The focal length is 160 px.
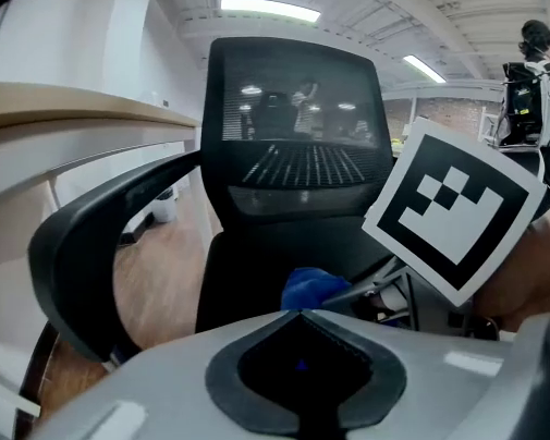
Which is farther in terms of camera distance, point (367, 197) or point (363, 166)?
point (367, 197)

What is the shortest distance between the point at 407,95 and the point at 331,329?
610.4cm

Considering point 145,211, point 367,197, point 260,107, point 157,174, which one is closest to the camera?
point 157,174

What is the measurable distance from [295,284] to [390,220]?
0.544ft

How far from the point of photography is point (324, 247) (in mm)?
377

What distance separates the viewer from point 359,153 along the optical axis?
395 millimetres

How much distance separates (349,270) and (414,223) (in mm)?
284

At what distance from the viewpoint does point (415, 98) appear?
306.3 cm

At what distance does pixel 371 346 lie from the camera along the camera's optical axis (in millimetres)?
51

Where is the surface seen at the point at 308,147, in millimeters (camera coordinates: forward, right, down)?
(391, 81, -183)

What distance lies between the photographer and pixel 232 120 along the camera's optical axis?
1.112ft

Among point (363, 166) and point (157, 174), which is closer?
point (157, 174)

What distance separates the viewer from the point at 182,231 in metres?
1.386

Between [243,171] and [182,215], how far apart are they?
159.6 cm

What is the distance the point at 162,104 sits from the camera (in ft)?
6.678

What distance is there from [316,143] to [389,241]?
1.259ft

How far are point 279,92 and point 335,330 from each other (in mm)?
471

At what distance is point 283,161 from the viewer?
1.274 ft

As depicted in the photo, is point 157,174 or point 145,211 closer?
point 157,174

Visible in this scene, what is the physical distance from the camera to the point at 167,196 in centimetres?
145.1

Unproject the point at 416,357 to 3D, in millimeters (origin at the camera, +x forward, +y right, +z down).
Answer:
(36, 52, 52)

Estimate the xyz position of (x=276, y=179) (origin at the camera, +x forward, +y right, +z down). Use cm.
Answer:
(39.8, 0.2, -10.0)

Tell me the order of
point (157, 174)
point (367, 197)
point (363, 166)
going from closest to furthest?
point (157, 174)
point (363, 166)
point (367, 197)
